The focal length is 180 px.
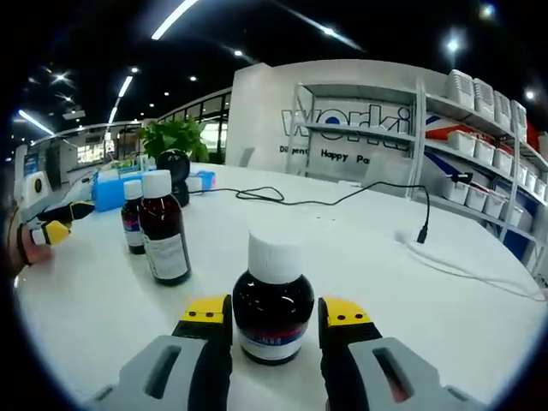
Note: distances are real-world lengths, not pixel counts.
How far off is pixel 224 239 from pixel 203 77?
4.481 metres

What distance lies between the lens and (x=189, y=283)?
167mm

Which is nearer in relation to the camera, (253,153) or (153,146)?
(153,146)

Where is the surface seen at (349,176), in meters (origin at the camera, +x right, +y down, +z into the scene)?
(0.938, -0.477, 2.328)

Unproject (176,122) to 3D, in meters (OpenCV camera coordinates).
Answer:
(-0.455, -0.392, 0.626)

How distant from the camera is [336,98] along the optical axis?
215.7 cm

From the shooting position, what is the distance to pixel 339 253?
0.253 metres

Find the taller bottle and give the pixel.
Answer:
(165, 233)

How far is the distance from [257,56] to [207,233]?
3.401 metres

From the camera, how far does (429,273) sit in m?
0.193

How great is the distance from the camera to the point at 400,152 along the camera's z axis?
6.241 ft

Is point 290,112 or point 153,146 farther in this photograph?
point 290,112

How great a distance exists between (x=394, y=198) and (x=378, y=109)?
6.431 feet

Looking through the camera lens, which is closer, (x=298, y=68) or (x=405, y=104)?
(x=405, y=104)

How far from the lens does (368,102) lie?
6.349ft

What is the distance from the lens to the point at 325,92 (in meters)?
2.014

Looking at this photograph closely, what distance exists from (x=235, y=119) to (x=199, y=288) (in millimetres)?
3523

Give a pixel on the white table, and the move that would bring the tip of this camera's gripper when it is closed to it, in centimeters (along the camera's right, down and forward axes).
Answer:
[360, 257], offset (10.5, 1.2, 11.7)

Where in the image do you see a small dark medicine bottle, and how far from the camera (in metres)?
(272, 310), 0.079 metres

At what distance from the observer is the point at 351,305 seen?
84 mm

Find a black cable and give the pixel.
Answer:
(333, 203)
